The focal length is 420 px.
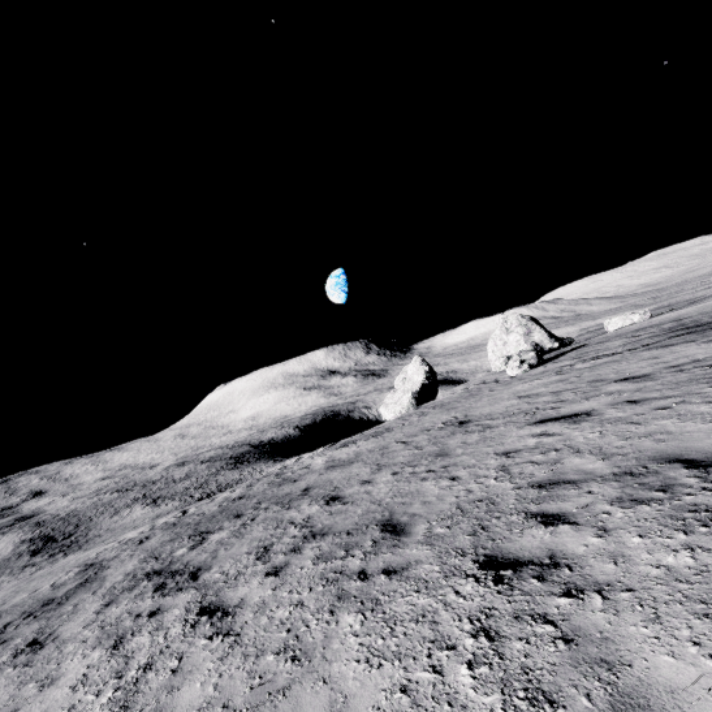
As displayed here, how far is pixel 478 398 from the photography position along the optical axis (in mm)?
18191

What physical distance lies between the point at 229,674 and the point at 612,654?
11.5 feet

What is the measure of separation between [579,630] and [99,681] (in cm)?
550

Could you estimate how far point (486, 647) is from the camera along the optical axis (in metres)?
3.24

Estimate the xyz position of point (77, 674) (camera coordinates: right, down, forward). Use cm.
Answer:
(-365, 421, 538)

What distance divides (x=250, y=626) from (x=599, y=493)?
4.54 metres

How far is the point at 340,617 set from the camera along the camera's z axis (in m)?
4.38

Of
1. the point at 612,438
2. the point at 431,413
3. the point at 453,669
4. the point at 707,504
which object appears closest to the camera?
the point at 453,669

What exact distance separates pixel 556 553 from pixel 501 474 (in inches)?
118

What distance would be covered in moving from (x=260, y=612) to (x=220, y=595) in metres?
1.40

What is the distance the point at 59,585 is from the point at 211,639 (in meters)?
9.47

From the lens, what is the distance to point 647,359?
1257cm

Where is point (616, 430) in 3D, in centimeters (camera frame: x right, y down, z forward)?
(450, 132, 708)

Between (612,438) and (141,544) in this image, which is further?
(141,544)

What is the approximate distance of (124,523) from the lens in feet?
240

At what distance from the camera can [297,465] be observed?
19669mm

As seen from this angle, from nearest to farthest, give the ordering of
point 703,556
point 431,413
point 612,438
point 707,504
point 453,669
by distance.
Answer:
point 453,669, point 703,556, point 707,504, point 612,438, point 431,413

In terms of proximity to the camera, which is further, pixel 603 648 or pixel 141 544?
pixel 141 544

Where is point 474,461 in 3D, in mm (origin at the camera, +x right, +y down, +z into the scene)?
(2420, 2189, 8378)

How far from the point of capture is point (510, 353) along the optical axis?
41672mm

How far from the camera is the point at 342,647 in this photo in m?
3.89

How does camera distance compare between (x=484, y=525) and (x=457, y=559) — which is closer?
(x=457, y=559)

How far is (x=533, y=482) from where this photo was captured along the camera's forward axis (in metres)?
6.21
